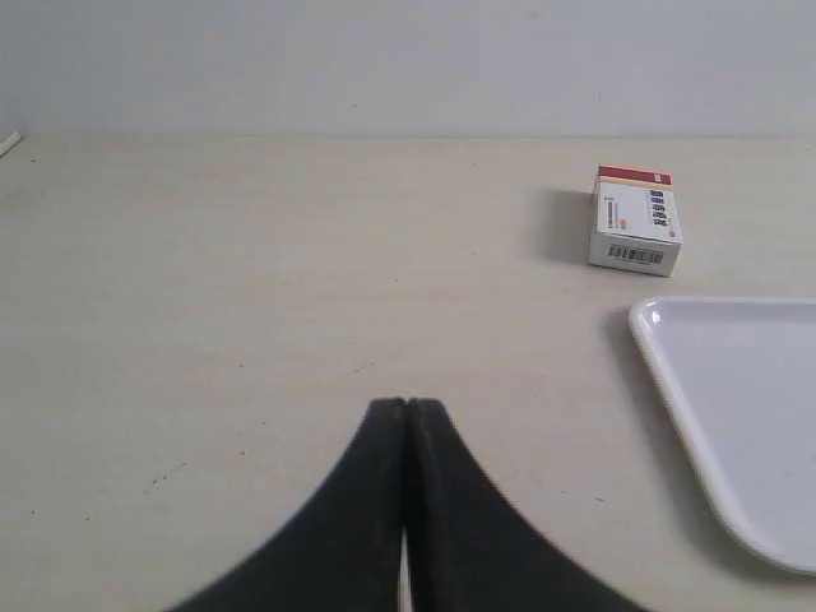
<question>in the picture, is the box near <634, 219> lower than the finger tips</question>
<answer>no</answer>
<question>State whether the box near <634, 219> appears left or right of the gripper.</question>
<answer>right</answer>
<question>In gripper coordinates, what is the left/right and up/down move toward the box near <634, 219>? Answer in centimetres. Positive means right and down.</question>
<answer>(16.9, 5.3)</answer>
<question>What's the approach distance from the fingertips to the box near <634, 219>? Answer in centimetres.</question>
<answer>35.5</answer>
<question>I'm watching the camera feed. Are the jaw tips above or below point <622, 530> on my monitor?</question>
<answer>above</answer>
